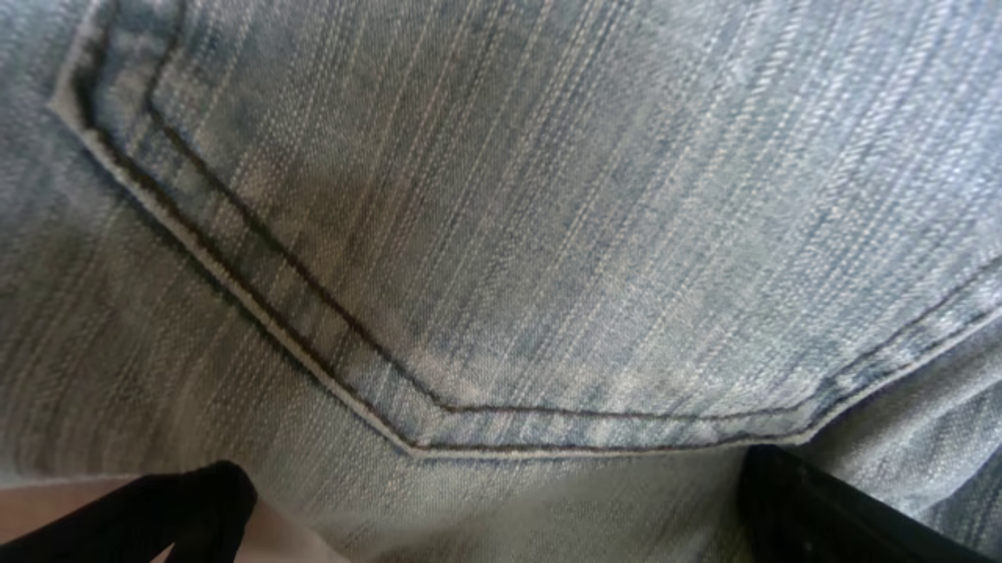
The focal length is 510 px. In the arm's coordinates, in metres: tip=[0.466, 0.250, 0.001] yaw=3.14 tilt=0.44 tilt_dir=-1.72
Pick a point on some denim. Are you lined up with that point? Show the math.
Denim: at (457, 257)
Going straight down, the gripper lands at: (497, 463)
Offset right in the image: about -0.007 m
Offset up in the image: about 0.038 m
Image right, in the arm's axes = (cos(yaw), sin(yaw)) = (cos(3.14), sin(3.14)) = (-1.000, 0.002)
Image up, in the arm's axes = (-sin(yaw), cos(yaw)) = (-0.002, -1.000)
Move = offset right * image right + offset up * image up = -0.007 * (-1.000, 0.002) + 0.038 * (-0.002, -1.000) = (0.007, -0.038) m
Goal = tip + move = (0.466, 0.250) + (0.007, -0.038) = (0.473, 0.212) m
Distance to move = sqrt(0.007^2 + (-0.038)^2) = 0.039 m
Lined up (within 0.02 m)? 0.039 >= 0.02, so no
